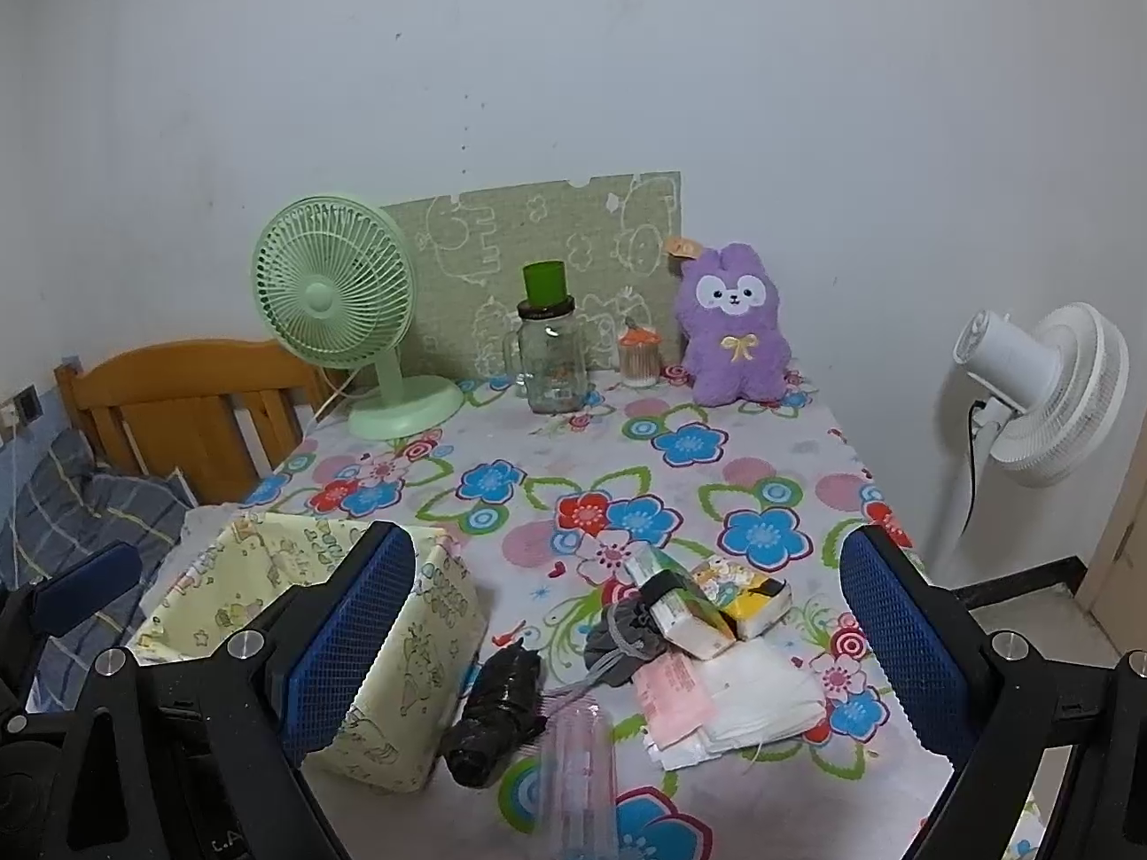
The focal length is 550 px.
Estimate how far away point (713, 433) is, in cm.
61.9
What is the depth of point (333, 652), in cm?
7.4
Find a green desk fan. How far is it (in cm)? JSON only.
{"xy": [331, 267], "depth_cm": 53.9}
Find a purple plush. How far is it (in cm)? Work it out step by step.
Position in the image: (726, 308)
Endpoints: (685, 333), (777, 319)
Span in pixels = sqrt((777 - 685)^2 + (333 - 319)^2) = 93 px
Physical span ≈ 12.1 cm
Distance = focal length * physical span / span in pixels = 550 * 12.1 / 93 = 71.6 cm
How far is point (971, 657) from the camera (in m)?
0.066
